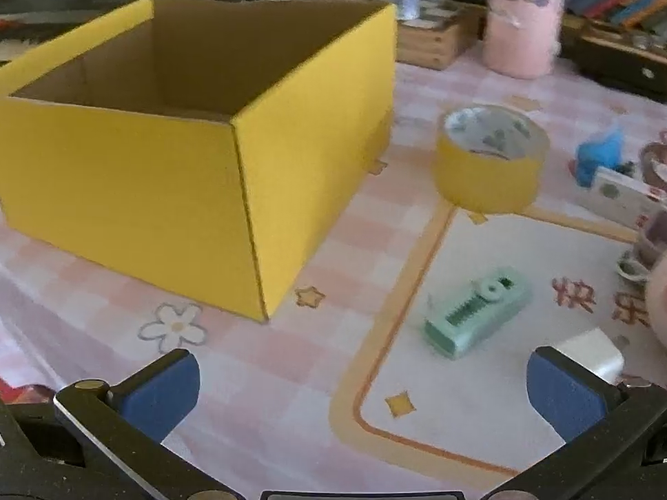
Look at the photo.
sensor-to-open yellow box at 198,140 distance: 203 mm
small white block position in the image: 594,350
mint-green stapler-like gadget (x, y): 477,315
